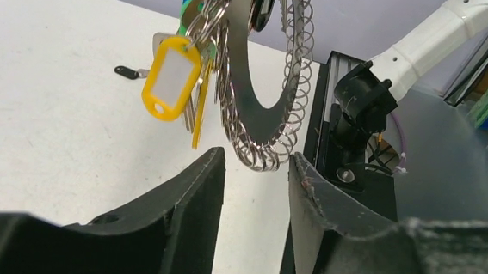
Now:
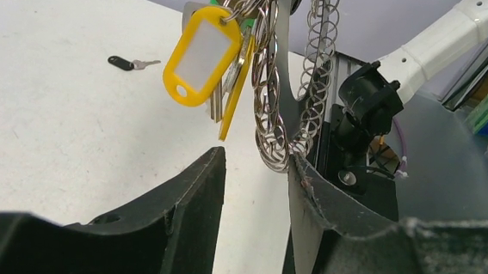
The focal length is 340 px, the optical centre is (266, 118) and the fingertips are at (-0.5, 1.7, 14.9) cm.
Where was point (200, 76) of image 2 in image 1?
[172, 95]
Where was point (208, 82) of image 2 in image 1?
[179, 100]
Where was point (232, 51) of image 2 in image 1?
[195, 73]
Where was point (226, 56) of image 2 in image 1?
[191, 77]
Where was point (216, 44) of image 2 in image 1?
[181, 67]
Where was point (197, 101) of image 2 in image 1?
[172, 116]
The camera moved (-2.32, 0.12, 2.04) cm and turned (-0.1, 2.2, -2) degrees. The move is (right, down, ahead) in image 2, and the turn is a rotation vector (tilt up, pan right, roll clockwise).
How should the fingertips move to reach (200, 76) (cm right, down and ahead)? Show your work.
Same point in image 1: (172, 95)
Lens distortion: small
Without the rotation = (172, 95) rotated by (0.1, -2.2, 2) degrees = (159, 91)
Disparity in x = 159 − 200 = -41 px
Pixels from centre = 159 − 266 = -107 px
Depth = (focal length × move right − pixels from centre × move ahead) ÷ disparity = (340 × (-2.32) − (-107) × 2.04) ÷ (-41) = (-788.8 − (-218.28)) ÷ (-41) = -570.52 ÷ (-41) = 13.9 cm
Right of the camera = (x − centre x) × depth ÷ focal length = (200 − 266) × 13.9 ÷ 340 = -2.7 cm
Down from the camera = (y − centre y) × depth ÷ focal length = (76 − 118) × 13.9 ÷ 340 = -1.7 cm
Offset = (right, down, depth) − fingertips = (-2.7, -1.7, 13.9) − (-0.5, 1.7, 14.9) = (-2.2, -3.4, -1.0) cm
Would closing now pinch that exact spot? no
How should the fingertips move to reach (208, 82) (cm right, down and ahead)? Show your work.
Same point in image 1: (179, 100)
Lens distortion: small
Without the rotation = (179, 100) rotated by (0.1, -2.2, 2) degrees = (166, 96)
Disparity in x = 166 − 208 = -42 px
Pixels from centre = 166 − 266 = -100 px
Depth = (focal length × move right − pixels from centre × move ahead) ÷ disparity = (340 × (-2.32) − (-100) × 2.04) ÷ (-42) = (-788.8 − (-204)) ÷ (-42) = -584.8 ÷ (-42) = 13.9 cm
Right of the camera = (x − centre x) × depth ÷ focal length = (208 − 266) × 13.9 ÷ 340 = -2.4 cm
Down from the camera = (y − centre y) × depth ÷ focal length = (82 − 118) × 13.9 ÷ 340 = -1.5 cm
Offset = (right, down, depth) − fingertips = (-2.4, -1.5, 13.9) − (-0.5, 1.7, 14.9) = (-1.9, -3.2, -1.0) cm
Would closing now pinch that exact spot? no
